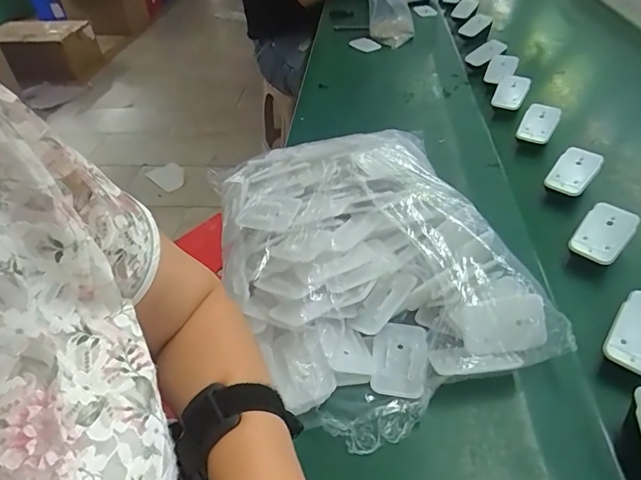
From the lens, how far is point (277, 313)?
38.3cm

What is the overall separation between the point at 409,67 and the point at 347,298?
0.558 meters

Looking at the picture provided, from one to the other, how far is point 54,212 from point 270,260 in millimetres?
246

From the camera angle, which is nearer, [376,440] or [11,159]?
[11,159]

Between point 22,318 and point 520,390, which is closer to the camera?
point 22,318

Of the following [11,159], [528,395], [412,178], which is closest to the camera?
[11,159]

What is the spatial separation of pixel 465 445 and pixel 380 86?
707 millimetres

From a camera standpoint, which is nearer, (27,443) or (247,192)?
(27,443)

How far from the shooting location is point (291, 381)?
34.8 cm

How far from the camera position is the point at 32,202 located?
0.183 metres

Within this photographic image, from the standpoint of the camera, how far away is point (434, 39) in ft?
2.907

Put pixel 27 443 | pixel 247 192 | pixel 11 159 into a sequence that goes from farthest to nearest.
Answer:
pixel 247 192 > pixel 11 159 > pixel 27 443

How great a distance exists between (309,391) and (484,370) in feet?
0.444

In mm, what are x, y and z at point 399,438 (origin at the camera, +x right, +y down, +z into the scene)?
(58, 148, 335)

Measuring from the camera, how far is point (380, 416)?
0.345 m

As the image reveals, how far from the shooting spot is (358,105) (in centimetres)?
98.1

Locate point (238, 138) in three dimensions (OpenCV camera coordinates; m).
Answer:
(-0.378, -0.469, 2.077)

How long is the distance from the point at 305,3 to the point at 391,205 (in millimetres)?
851

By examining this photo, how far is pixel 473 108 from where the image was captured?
68.7 centimetres

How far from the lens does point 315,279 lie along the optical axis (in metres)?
0.370

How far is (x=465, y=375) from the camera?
347 mm

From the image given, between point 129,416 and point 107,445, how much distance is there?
1.5cm

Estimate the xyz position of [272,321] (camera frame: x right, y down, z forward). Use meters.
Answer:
(-0.041, 0.070, 0.385)
